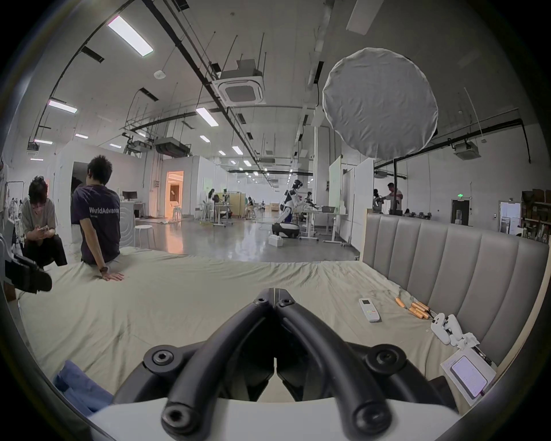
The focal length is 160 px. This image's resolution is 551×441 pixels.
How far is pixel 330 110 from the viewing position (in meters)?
0.994

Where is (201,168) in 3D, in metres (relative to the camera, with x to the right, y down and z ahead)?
(-3.349, -2.339, 6.650)

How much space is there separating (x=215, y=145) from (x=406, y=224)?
323.10 inches

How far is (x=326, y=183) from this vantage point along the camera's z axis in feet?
18.744

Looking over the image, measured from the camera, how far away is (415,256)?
0.541 meters

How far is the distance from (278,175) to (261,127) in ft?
7.976

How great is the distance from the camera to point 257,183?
23.102ft

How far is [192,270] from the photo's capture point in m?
0.799

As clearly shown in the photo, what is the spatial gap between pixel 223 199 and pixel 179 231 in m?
2.754

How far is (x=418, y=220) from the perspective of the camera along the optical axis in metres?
0.557

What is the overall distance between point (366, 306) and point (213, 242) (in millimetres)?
3436

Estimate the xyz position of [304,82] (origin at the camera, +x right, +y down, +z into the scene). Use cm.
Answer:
(90.9, -429.8, 382.3)

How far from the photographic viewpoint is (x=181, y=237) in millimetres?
3698

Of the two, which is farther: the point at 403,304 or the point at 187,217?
the point at 187,217

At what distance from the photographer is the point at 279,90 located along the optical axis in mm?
4436

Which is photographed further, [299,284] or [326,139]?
[326,139]

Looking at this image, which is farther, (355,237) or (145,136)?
(145,136)

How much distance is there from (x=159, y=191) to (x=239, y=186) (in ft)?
13.152

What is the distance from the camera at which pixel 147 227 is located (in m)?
2.040

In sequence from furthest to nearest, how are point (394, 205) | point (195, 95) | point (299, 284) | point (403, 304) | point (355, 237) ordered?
point (195, 95) → point (355, 237) → point (394, 205) → point (299, 284) → point (403, 304)

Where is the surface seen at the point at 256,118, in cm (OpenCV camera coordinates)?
(-85.2, -453.4, 626.6)

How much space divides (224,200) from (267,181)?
80.71 inches

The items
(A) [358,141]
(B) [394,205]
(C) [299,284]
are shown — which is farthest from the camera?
(B) [394,205]
